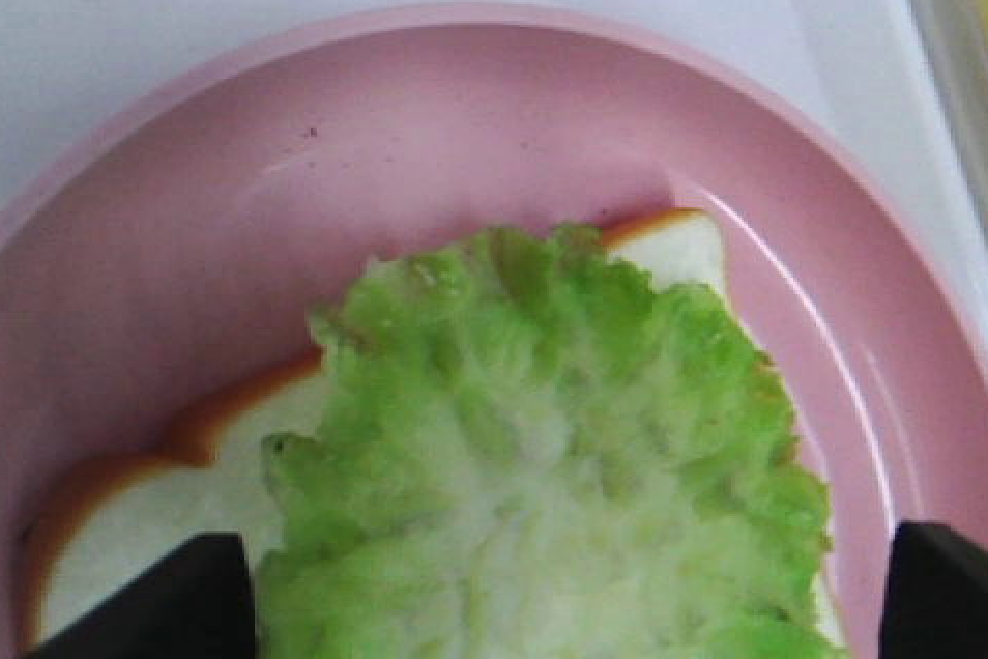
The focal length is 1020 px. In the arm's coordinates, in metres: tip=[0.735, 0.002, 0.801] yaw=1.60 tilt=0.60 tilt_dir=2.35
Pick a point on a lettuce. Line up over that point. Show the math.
Lettuce: at (549, 657)
Spot straight below the gripper: (439, 543)
Gap right in the image ≈ 0.019 m
Gap up in the image ≈ -0.020 m
Image right, in the arm's axes = (cos(yaw), sin(yaw)) = (cos(1.60), sin(1.60)) = (-0.029, 1.000)
Image up, in the arm's axes = (-sin(yaw), cos(yaw)) = (-1.000, -0.029)
Move = gap right × image right + gap up × image up = 0.019 × (-0.029, 1.000) + (-0.020) × (-1.000, -0.029) = (0.019, 0.020) m
New position = tip + move = (0.735, 0.002) + (0.019, 0.020) = (0.754, 0.022) m
Length of the move = √(0.019² + 0.020²) = 0.028 m
Lined up already (within 0.02 m)? 0.028 ≥ 0.02, so no
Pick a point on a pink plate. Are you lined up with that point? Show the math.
Pink plate: at (162, 262)
Spot straight below the gripper: (439, 543)
Gap right in the image ≈ -0.039 m
Gap up in the image ≈ 0.042 m
Image right, in the arm's axes = (cos(yaw), sin(yaw)) = (cos(1.60), sin(1.60)) = (-0.029, 1.000)
Image up, in the arm's axes = (-sin(yaw), cos(yaw)) = (-1.000, -0.029)
Move = gap right × image right + gap up × image up = -0.039 × (-0.029, 1.000) + 0.042 × (-1.000, -0.029) = (-0.041, -0.040) m
New position = tip + move = (0.735, 0.002) + (-0.041, -0.040) = (0.694, -0.038) m
Length of the move = √((-0.041)² + (-0.040)²) = 0.057 m
Lined up (within 0.02 m)? 0.057 ≥ 0.02, so no
